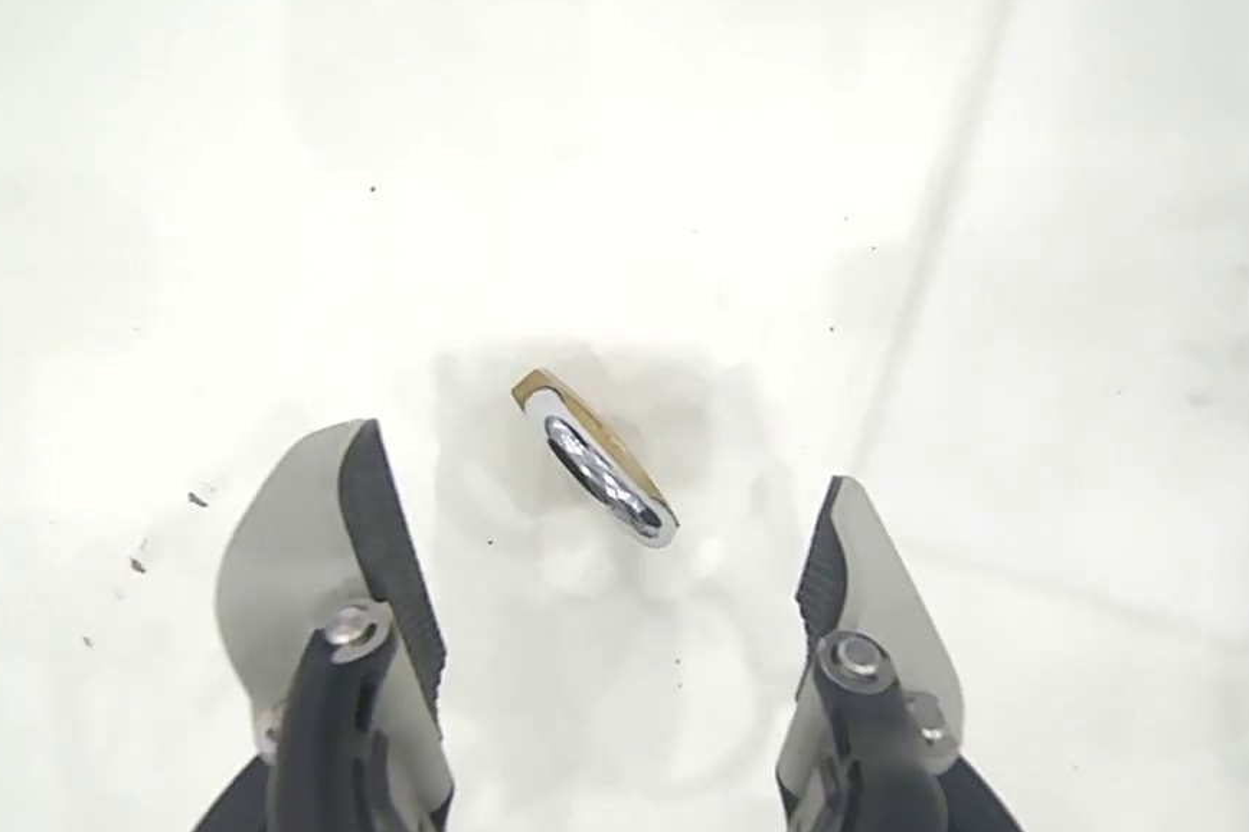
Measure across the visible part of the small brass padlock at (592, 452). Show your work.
Physical size ≈ 4.7 cm
Endpoints: (525, 377), (671, 540)
Size in pixels = √((671 − 525)² + (540 − 377)²) = 219 px
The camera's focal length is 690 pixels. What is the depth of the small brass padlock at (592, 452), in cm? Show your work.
Distance from the camera = focal length × physical size / size in pixels = 690 × 4.7 / 219 = 14.8 cm
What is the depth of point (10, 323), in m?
0.16
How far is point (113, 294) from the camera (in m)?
0.16
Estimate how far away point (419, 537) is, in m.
0.18
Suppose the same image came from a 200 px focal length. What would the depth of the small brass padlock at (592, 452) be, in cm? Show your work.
Distance from the camera = focal length × physical size / size in pixels = 200 × 4.7 / 219 = 4.3 cm
